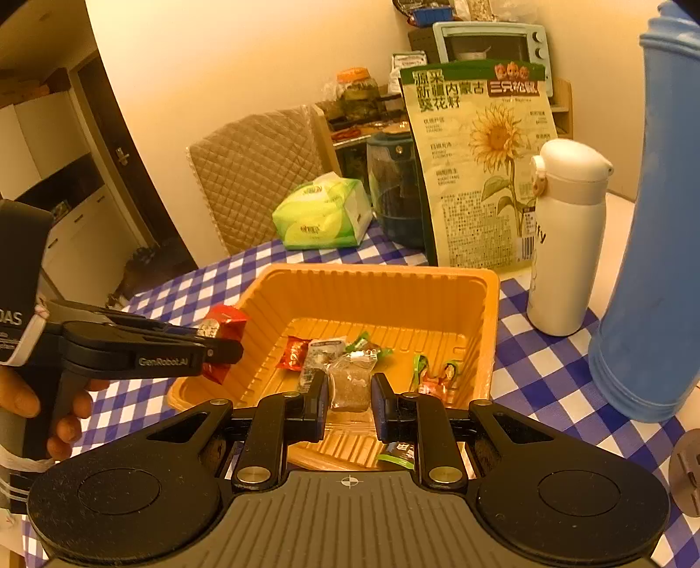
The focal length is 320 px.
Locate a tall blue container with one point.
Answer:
(652, 245)

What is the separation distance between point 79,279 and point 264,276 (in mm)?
2393

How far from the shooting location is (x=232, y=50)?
88.4 centimetres

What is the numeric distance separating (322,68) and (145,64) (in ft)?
2.341

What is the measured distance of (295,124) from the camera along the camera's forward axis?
2.974 ft

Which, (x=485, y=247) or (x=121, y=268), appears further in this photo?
(x=121, y=268)

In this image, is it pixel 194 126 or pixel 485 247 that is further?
pixel 194 126

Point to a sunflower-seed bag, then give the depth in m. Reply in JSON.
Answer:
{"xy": [481, 175], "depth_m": 0.318}

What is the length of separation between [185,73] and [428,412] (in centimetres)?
137.1

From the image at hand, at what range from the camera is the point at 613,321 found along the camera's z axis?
8.25 inches

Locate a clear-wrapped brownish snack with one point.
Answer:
(352, 369)

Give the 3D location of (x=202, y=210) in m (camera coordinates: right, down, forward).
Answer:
(-0.624, -0.390, 1.260)

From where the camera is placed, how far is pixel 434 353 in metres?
0.312

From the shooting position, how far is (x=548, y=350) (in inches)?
10.91

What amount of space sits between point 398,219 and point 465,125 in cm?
15.6

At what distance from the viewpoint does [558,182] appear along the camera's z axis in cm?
19.7

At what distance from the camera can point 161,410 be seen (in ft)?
1.123

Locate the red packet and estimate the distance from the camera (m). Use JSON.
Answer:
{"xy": [228, 321], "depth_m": 0.243}

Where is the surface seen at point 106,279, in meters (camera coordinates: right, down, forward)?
(-2.002, -0.185, 2.150)

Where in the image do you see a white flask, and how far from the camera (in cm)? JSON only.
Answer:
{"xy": [569, 236], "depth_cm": 21.5}

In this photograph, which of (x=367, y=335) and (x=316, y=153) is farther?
(x=316, y=153)

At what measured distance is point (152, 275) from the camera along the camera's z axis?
243.5 centimetres
